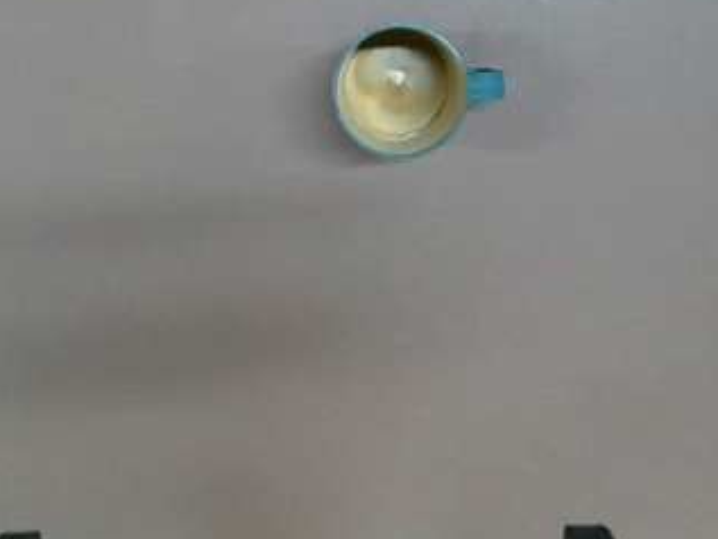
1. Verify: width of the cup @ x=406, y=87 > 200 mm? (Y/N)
N
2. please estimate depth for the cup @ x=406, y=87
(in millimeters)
About 622 mm
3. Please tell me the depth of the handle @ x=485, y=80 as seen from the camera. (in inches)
About 23.7 in
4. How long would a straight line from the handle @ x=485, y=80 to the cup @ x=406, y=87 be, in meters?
About 0.057 m
